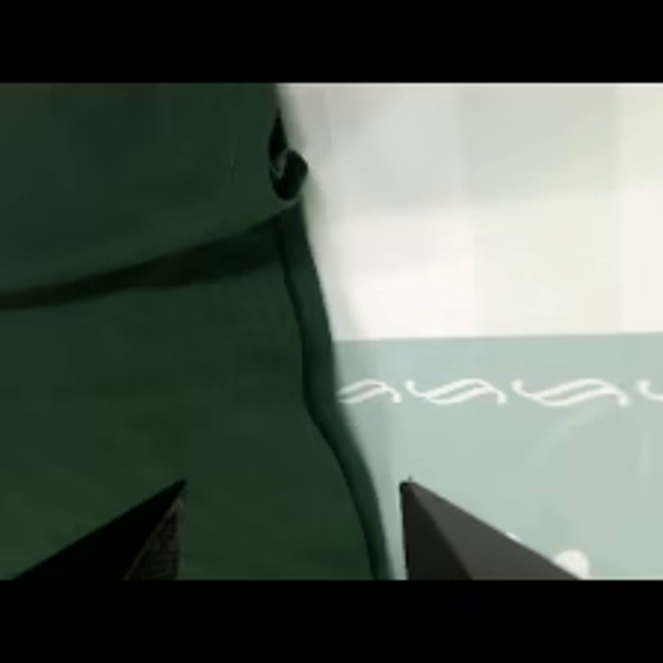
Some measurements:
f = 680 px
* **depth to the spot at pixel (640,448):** 8 in.
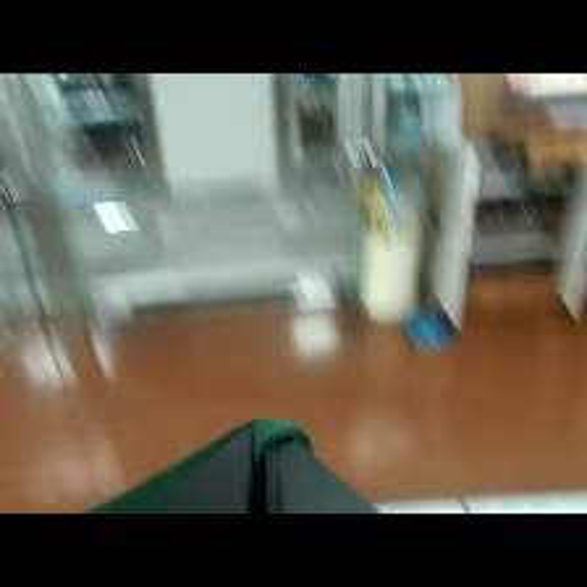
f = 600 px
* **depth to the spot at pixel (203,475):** 6 in.
